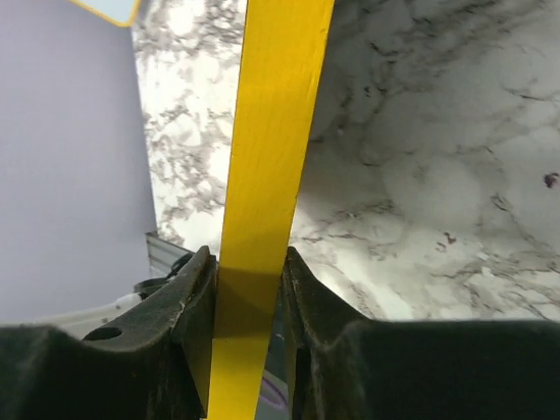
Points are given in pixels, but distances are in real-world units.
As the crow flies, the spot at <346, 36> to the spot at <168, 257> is fifty-four centimetres.
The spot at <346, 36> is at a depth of thirty-four centimetres.
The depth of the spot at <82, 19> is sixty-nine centimetres.
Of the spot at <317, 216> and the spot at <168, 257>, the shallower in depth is the spot at <317, 216>.
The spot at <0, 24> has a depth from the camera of sixty-two centimetres.
